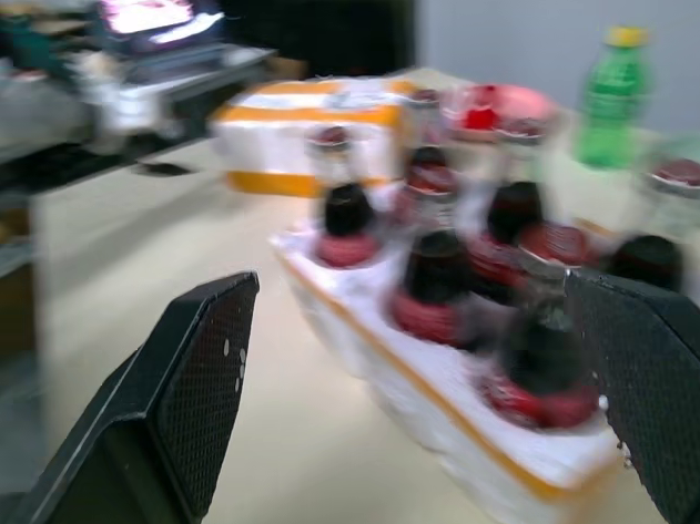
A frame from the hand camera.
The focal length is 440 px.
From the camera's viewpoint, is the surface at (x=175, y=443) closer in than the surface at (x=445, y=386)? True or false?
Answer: true
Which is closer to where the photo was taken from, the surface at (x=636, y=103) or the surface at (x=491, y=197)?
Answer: the surface at (x=491, y=197)
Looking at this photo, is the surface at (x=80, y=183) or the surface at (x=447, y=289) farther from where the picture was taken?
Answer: the surface at (x=80, y=183)
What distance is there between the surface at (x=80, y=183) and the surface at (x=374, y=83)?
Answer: 49.8cm
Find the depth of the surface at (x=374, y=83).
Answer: 59.7cm
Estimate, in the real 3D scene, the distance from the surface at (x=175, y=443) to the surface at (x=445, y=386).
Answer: 17.8cm
